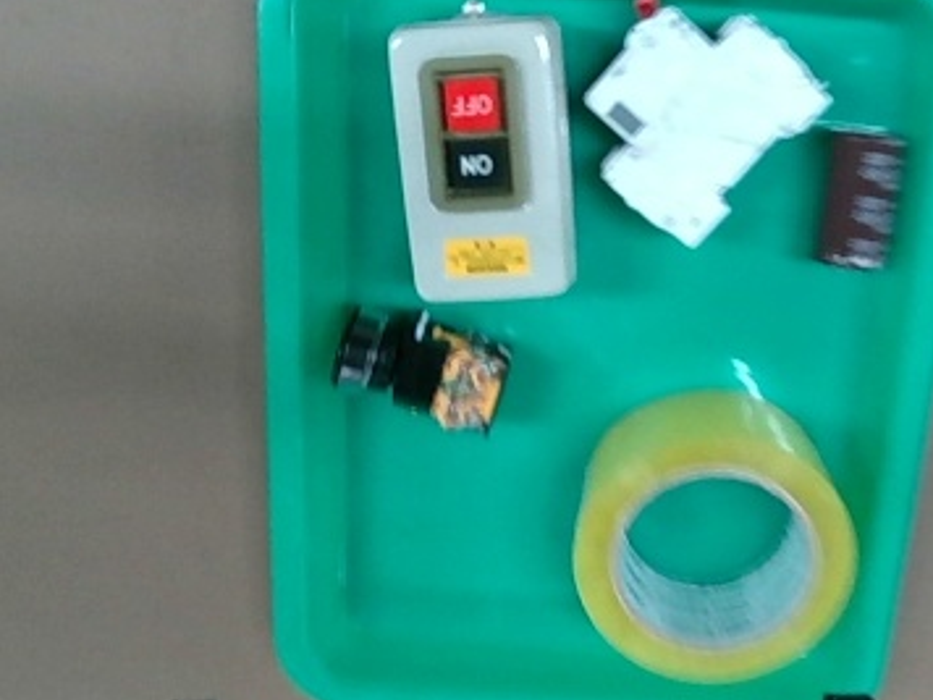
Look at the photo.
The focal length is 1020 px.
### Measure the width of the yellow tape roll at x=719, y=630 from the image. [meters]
roughly 0.107 m

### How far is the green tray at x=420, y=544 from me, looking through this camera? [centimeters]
roughly 44.7 cm

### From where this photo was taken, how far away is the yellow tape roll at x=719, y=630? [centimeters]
roughly 41.7 cm

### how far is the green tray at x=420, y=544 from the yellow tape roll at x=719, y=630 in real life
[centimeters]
roughly 13.4 cm

